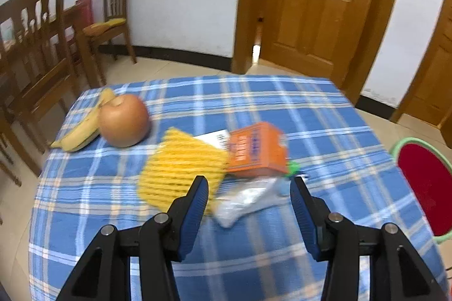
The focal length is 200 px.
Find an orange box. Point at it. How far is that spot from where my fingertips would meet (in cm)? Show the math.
Where the fingertips would meet: at (251, 181), depth ≈ 13.1 cm
Orange box: at (258, 150), depth ≈ 17.2 cm
Forward = object depth - fingertip depth = 17.2 - 13.1 = 4.1 cm
Right of the fingertips ≈ 0.6 cm
Down from the fingertips ≈ -1.7 cm
Straight-line distance = √(forward² + right² + down²) = √(4.1² + 0.6² + (-1.7)²) = 4.5 cm
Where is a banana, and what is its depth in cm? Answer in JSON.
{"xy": [85, 131], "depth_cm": 19.9}
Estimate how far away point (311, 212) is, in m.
0.082
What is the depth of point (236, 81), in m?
0.361
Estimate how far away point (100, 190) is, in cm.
17.2
